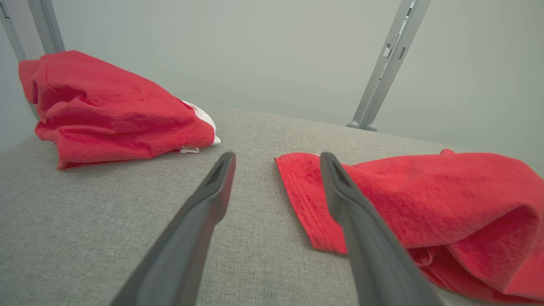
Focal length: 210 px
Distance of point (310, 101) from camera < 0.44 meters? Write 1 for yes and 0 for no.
0

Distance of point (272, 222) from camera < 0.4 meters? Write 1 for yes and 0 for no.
1

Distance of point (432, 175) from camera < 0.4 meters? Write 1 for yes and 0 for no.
1

